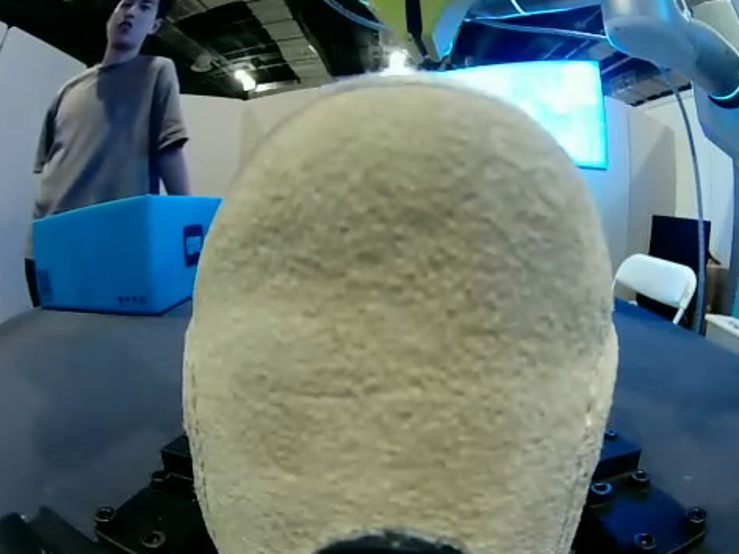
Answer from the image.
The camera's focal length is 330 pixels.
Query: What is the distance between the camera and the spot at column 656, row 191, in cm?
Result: 187.2 centimeters
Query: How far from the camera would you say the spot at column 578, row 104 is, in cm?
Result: 135.5 centimeters
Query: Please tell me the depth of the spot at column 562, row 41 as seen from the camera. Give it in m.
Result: 2.594 meters
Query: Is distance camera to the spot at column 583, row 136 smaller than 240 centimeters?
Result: yes
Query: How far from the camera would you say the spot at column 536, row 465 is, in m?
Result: 0.037 meters
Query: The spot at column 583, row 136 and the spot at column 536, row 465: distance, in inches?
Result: 74.7 inches
